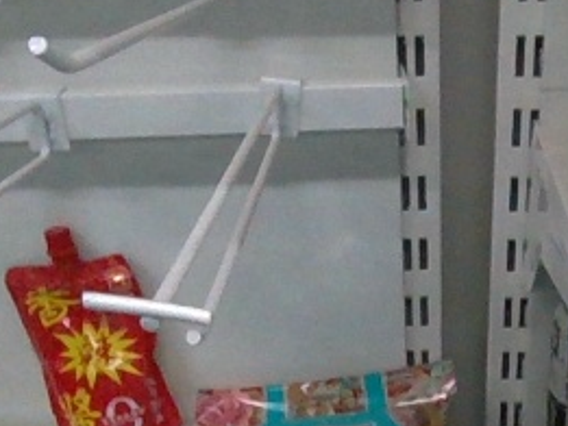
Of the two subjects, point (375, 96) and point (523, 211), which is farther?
point (523, 211)

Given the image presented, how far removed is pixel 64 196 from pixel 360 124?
8.22 inches

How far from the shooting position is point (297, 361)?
68.6 centimetres

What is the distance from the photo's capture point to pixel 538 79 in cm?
57.8

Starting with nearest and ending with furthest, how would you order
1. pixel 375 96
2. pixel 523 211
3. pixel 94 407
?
pixel 375 96 → pixel 523 211 → pixel 94 407

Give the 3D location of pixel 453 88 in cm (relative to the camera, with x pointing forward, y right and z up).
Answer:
(59.9, 11.6, 8.6)

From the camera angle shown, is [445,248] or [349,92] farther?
[445,248]

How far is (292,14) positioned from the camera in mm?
565

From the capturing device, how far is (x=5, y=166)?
620 millimetres

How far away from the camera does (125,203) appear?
63.0 centimetres

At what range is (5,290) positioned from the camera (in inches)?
26.42

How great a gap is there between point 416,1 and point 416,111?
2.91 inches

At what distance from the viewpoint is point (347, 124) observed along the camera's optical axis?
0.572m

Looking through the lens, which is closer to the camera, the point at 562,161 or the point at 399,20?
the point at 562,161

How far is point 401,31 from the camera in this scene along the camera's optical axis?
58.0 cm

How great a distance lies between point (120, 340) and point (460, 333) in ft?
0.845

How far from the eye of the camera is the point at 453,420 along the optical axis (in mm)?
700

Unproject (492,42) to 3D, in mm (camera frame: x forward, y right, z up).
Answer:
(583, 139, 115)

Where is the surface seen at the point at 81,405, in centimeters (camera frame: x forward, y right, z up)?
(67.9, -15.0, -14.6)

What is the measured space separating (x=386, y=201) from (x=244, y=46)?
144mm

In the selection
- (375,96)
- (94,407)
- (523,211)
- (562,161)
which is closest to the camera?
(562,161)

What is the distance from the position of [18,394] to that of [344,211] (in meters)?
0.299

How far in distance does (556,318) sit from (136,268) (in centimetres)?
30.8
